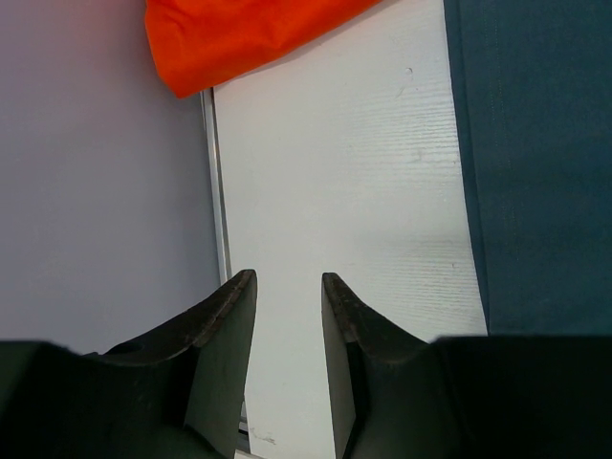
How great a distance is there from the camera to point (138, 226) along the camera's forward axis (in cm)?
36.8

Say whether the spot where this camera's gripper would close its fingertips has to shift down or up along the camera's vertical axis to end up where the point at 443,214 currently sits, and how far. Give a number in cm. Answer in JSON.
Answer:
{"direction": "up", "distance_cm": 3.3}

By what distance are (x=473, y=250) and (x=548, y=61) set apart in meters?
0.13

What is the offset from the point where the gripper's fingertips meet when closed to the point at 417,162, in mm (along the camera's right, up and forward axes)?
(96, 75, 143)

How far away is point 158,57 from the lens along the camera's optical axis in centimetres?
33.9

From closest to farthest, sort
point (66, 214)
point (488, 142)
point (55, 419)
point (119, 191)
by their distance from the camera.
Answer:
point (55, 419)
point (488, 142)
point (66, 214)
point (119, 191)

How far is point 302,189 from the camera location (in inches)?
13.61

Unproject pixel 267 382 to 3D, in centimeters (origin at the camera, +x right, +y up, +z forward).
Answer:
(-3.8, -16.1, 40.7)

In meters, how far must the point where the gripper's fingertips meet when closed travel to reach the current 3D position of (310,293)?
0.21

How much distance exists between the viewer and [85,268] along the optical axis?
12.68 inches

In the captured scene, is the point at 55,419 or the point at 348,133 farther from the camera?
the point at 348,133

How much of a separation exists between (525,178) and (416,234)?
3.41 inches

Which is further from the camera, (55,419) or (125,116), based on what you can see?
(125,116)

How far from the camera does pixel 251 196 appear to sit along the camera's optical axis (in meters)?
0.37

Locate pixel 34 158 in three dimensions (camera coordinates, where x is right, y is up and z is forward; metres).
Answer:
(-0.208, 0.060, 0.287)

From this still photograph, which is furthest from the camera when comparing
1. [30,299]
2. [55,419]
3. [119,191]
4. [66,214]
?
[119,191]

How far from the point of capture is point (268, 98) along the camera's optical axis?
1.137ft

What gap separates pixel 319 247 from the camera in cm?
34.7

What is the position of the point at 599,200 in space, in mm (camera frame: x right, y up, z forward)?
(192, 23, 238)

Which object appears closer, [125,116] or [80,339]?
[80,339]

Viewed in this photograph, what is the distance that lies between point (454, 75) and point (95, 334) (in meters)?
0.36

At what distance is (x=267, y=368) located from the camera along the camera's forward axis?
1.323ft

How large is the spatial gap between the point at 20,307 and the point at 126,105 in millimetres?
200

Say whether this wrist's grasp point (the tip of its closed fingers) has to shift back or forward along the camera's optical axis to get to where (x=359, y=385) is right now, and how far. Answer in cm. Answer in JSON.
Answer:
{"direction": "back", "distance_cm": 8.5}

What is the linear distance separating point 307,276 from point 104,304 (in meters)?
0.19

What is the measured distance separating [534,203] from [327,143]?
16.5cm

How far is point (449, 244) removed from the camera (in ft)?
0.95
